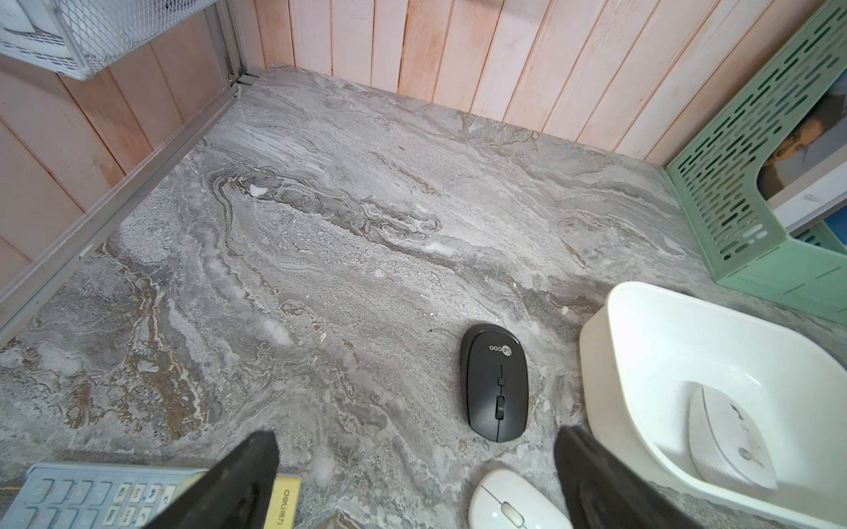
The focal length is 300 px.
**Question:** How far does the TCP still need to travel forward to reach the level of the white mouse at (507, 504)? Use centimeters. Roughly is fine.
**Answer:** Roughly 6 cm.

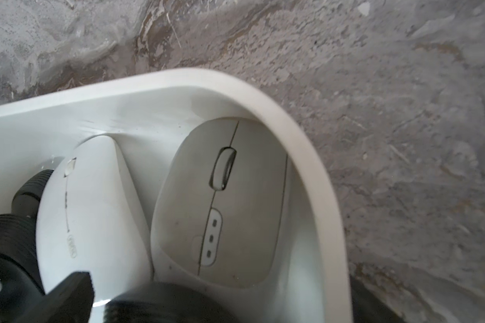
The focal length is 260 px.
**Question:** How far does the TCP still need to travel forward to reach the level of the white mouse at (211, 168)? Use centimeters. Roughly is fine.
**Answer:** Roughly 3 cm.

